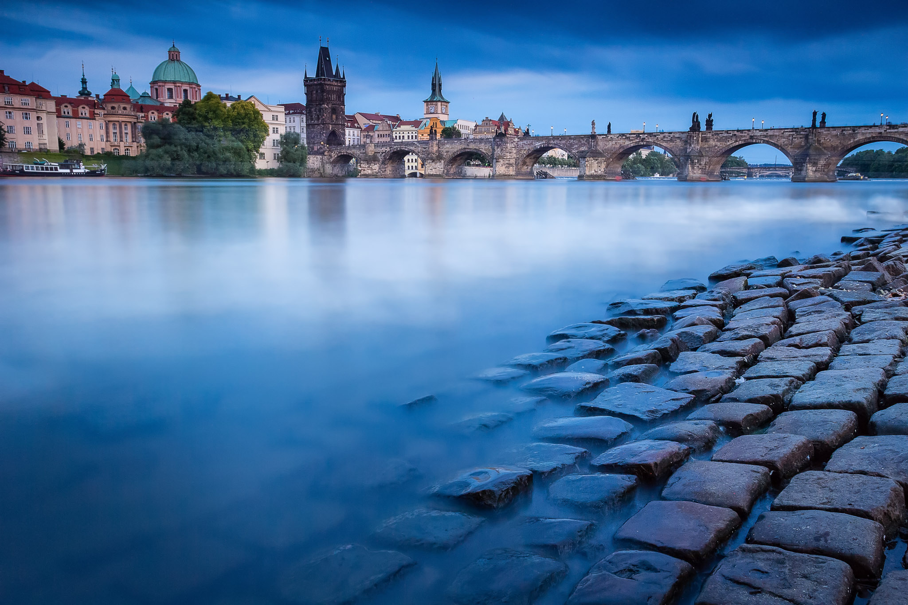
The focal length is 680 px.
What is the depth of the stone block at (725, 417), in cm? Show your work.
Opposite edges: (686, 418), (771, 418)
Actual span ≈ 34.6 cm
Span in the image = 771 - 686 = 85 px
Depth = focal length · actual span / span in the image = 680 · 34.6 / 85 = 276.8 cm
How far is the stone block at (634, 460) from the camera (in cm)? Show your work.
Opposite edges: (591, 460), (683, 460)
Actual span ≈ 32.6 cm
Span in the image = 683 - 591 = 92 px
Depth = focal length · actual span / span in the image = 680 · 32.6 / 92 = 241.0 cm
